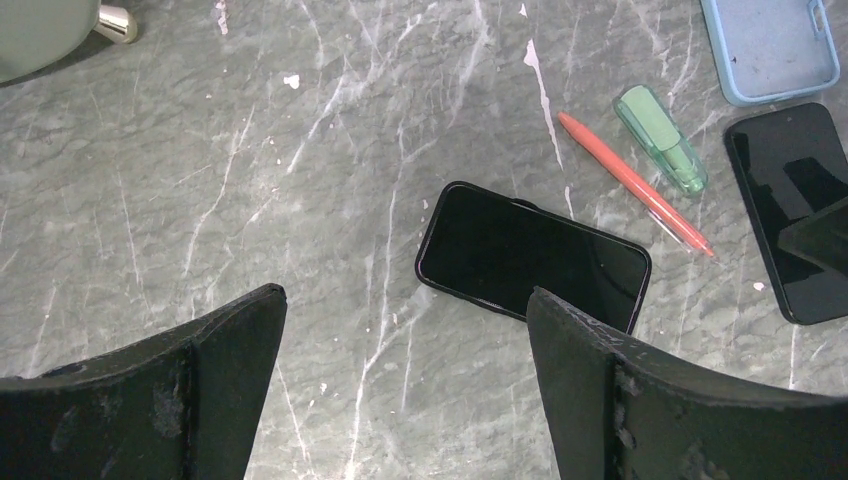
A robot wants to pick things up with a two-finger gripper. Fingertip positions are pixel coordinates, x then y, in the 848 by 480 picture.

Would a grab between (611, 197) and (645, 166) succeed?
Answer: Yes

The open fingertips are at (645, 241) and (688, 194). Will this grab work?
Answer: No

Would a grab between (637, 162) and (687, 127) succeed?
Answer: Yes

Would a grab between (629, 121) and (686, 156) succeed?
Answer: No

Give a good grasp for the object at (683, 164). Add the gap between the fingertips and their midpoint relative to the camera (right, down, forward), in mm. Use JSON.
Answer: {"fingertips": [[632, 160], [688, 125]], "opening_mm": 49, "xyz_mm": [170, -71, 306]}

